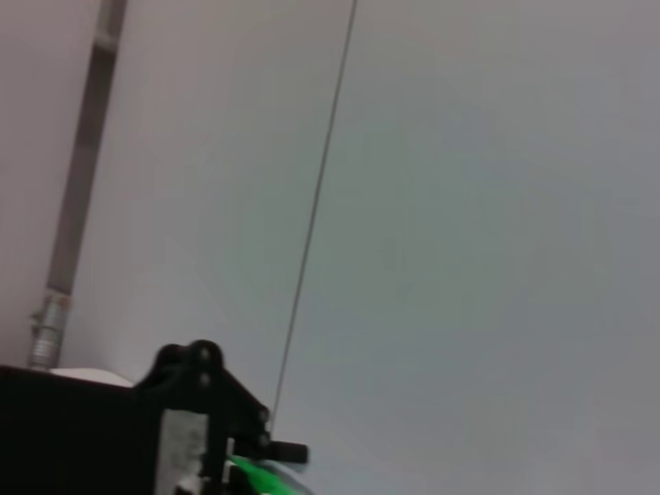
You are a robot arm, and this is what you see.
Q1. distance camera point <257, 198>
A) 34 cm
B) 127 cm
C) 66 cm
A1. C

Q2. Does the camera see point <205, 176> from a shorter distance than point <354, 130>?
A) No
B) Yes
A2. A

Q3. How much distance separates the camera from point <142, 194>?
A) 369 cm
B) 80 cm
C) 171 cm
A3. B

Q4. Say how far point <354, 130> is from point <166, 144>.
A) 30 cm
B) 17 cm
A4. A

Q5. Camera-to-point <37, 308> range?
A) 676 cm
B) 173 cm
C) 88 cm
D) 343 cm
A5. C

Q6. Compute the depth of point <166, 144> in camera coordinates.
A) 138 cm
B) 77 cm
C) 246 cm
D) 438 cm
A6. B

